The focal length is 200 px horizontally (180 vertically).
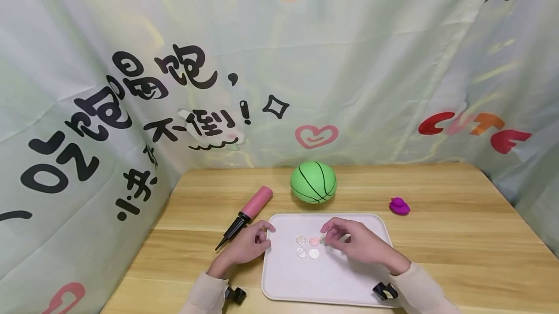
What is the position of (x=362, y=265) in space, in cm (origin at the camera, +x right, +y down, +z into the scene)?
(19.5, 27.0, 46.0)

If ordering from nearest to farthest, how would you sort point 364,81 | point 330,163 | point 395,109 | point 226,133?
point 364,81 → point 395,109 → point 226,133 → point 330,163

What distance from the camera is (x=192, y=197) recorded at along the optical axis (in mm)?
698

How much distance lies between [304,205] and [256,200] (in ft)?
0.47

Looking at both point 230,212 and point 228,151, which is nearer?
point 230,212

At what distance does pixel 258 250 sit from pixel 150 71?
53.3cm

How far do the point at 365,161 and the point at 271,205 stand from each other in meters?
0.35

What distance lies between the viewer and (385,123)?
1.793 feet

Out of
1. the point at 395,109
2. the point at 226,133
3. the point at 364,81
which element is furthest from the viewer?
the point at 226,133

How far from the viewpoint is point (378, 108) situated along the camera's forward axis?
509 millimetres

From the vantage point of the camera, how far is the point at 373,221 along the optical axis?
53.3cm

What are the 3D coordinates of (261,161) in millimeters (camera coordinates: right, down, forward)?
(-53, 17, 732)

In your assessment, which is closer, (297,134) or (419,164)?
(297,134)

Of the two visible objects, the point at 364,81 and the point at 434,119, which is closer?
the point at 364,81

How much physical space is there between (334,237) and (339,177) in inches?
9.61

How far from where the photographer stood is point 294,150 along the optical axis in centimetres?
66.0

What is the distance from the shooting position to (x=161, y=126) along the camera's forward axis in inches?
24.28

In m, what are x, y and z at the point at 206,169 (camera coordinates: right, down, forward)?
(-0.269, 0.053, 0.797)

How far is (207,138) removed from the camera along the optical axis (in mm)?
650

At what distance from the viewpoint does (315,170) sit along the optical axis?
1.815 ft

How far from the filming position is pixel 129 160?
0.51 meters

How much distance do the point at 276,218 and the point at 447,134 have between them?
536 millimetres

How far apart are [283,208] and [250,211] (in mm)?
102
